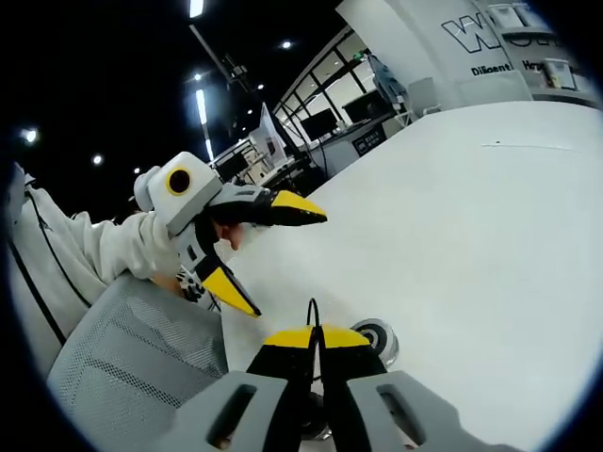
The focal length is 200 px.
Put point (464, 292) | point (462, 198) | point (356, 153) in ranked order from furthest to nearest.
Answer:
point (356, 153) > point (462, 198) > point (464, 292)

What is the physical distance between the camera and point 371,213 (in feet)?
1.03

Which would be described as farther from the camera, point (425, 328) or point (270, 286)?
point (270, 286)

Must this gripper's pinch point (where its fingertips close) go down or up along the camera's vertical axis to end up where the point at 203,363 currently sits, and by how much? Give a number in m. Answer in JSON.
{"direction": "down", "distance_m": 0.116}

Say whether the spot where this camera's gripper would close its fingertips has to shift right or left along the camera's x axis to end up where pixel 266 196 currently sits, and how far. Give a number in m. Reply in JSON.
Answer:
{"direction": "left", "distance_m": 0.044}

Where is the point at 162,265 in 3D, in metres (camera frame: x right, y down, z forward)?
(-0.224, 0.051, 0.242)

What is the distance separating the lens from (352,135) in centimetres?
187.8

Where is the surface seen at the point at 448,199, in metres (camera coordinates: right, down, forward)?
(0.190, -0.044, 0.222)

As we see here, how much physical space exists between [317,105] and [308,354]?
15.251 ft

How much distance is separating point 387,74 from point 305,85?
265.0cm

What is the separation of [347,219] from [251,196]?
20.1cm

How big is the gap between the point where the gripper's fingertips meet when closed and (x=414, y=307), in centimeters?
8.6

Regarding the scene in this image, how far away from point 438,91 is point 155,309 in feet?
8.05

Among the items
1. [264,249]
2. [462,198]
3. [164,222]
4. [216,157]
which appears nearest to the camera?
[164,222]

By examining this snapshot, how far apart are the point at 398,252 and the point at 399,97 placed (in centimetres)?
227.2

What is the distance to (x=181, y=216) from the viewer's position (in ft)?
0.56

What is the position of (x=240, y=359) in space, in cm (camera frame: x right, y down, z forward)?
(-8.2, 15.4, 19.4)

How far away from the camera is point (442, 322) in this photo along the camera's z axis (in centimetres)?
11.5

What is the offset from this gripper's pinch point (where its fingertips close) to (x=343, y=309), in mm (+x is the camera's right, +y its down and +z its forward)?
(31, 16, 62)

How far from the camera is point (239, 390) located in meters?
0.05

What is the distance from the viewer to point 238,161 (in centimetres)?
327.4

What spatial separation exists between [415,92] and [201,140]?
4308mm

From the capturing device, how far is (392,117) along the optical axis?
1873 mm

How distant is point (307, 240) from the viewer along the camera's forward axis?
363 mm

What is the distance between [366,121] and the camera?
6.823 ft

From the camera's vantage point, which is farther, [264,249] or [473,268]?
[264,249]
